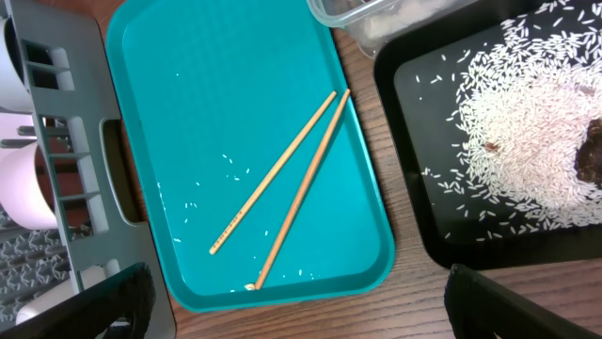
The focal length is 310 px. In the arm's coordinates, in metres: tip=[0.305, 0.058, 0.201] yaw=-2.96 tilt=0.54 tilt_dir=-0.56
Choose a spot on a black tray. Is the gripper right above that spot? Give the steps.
Black tray: pixel (569, 244)
Going straight down, the gripper lands at: (390, 190)
Gap right in the picture ~ 0.131 m
Gap up in the picture ~ -0.030 m
Picture right, in the arm's axes = (cos(yaw), sin(yaw)) = (cos(-2.96), sin(-2.96)) = (-0.984, -0.181)
Picture up, in the arm's axes = (-sin(yaw), cos(yaw)) = (0.181, -0.984)
Move = gap right * picture right + gap up * picture up = 0.131 * (-0.984, -0.181) + (-0.030) * (0.181, -0.984) = (-0.134, 0.006) m
Goal = tip + move = (0.305, 0.058) + (-0.134, 0.006) = (0.171, 0.064) m
Distance to move = sqrt((-0.134)**2 + 0.006**2) = 0.134 m
Lined up (within 0.02 m)? 0.134 >= 0.02, so no
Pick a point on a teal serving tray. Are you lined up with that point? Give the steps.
Teal serving tray: pixel (227, 71)
Going straight down, the gripper lands at: (390, 190)
Gap right in the picture ~ -0.185 m
Gap up in the picture ~ 0.127 m
Picture right, in the arm's axes = (cos(yaw), sin(yaw)) = (cos(-2.96), sin(-2.96)) = (-0.984, -0.181)
Picture up, in the arm's axes = (-sin(yaw), cos(yaw)) = (0.181, -0.984)
Move = gap right * picture right + gap up * picture up = -0.185 * (-0.984, -0.181) + 0.127 * (0.181, -0.984) = (0.205, -0.091) m
Goal = tip + move = (0.305, 0.058) + (0.205, -0.091) = (0.510, -0.033) m
Distance to move = sqrt(0.205**2 + (-0.091)**2) = 0.224 m
Lined up (within 0.02 m)? 0.224 >= 0.02, so no
